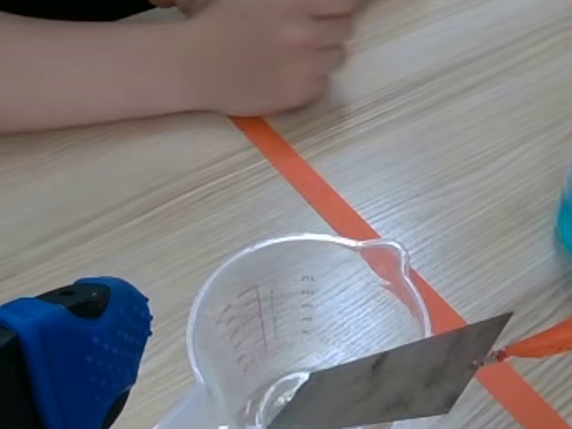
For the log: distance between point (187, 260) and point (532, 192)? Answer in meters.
0.22
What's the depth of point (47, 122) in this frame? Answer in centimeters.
45
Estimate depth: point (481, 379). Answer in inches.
13
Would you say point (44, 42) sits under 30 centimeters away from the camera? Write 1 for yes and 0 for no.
0
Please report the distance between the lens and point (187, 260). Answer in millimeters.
388
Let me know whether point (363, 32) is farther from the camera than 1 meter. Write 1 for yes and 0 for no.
0
